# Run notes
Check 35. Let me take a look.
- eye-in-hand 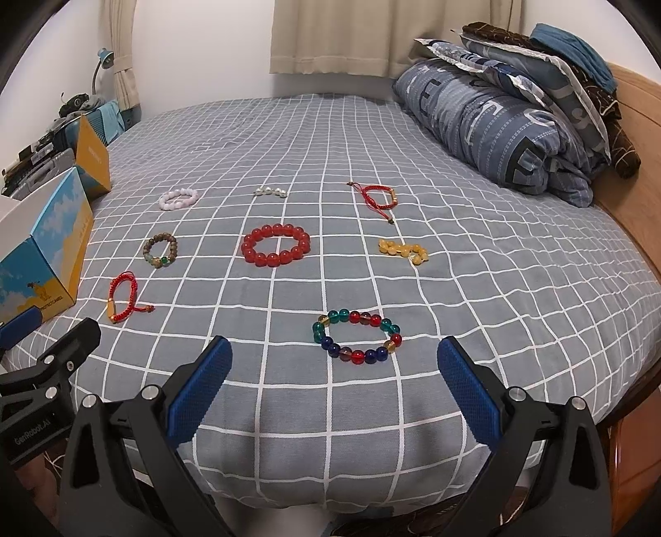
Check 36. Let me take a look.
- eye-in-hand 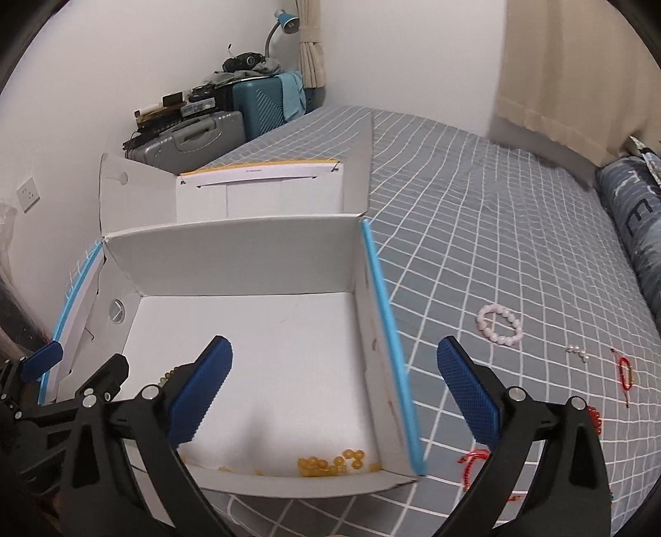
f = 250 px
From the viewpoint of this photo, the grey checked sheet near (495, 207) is 0.566 m away.
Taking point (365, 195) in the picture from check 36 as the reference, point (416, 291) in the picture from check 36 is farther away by 0.090 m.
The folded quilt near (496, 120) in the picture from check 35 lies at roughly 0.427 m from the camera.
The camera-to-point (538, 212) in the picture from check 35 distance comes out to 0.384 m.
